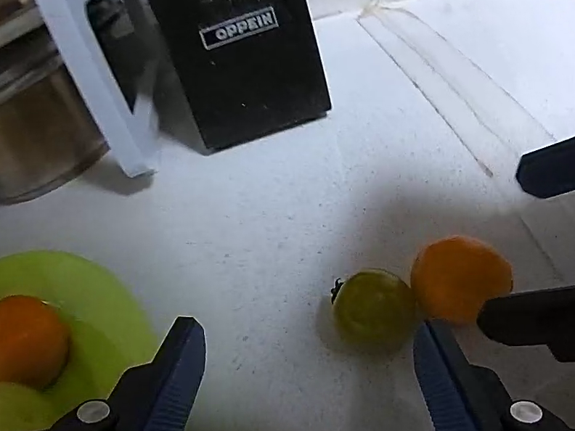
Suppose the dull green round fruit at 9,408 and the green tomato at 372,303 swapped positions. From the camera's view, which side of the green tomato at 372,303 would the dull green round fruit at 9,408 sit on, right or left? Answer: right
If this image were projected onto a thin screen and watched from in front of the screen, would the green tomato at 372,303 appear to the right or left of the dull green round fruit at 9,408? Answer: right
